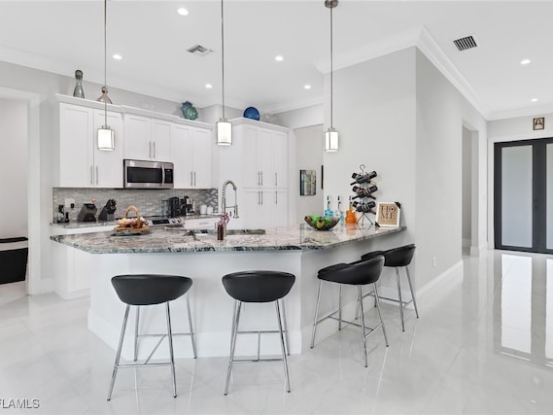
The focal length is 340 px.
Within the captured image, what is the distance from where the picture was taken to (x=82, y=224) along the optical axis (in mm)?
4351

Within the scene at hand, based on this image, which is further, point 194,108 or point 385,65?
point 194,108

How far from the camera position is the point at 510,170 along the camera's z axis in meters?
7.01

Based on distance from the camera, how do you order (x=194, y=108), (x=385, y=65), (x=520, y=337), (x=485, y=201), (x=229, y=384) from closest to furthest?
(x=229, y=384)
(x=520, y=337)
(x=385, y=65)
(x=194, y=108)
(x=485, y=201)

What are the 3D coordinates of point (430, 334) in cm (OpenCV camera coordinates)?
(135, 112, 301)

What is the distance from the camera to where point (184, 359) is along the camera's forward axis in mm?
2601

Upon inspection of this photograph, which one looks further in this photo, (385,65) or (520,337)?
(385,65)

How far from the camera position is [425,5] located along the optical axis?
3101mm

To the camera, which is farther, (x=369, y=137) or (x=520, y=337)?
(x=369, y=137)

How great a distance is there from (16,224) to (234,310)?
473 centimetres

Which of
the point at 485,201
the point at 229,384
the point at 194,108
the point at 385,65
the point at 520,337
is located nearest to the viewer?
the point at 229,384

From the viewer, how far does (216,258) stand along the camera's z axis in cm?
263

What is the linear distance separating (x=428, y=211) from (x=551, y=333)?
5.34ft

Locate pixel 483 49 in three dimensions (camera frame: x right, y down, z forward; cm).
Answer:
(239, -183, 393)

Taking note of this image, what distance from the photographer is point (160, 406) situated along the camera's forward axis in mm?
2044

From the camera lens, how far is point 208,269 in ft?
8.61

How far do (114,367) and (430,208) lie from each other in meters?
3.58

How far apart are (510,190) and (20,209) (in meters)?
8.94

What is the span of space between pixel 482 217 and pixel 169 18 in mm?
6563

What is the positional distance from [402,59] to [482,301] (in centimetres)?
285

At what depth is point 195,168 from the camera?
5.73 meters

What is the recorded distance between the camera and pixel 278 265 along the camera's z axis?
2678mm

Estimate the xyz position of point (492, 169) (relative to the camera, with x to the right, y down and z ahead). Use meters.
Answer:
(4.49, -0.79, 7.10)
